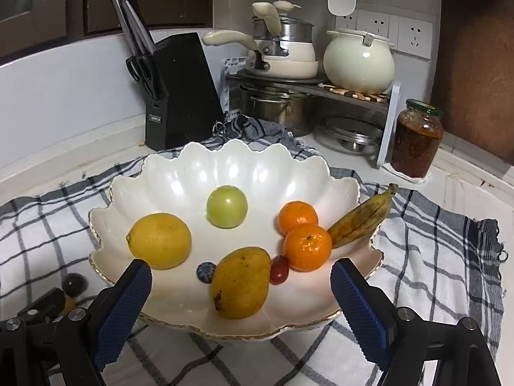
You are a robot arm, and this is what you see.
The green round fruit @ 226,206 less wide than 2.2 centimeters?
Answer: No
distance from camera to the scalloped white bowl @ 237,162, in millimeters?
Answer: 355 millimeters
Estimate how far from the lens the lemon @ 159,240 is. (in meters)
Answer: 0.213 meters
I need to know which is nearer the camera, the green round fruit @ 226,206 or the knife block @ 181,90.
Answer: The green round fruit
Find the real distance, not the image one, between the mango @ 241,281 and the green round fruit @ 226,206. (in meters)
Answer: 0.105 meters
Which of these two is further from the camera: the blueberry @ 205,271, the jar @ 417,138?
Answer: The jar
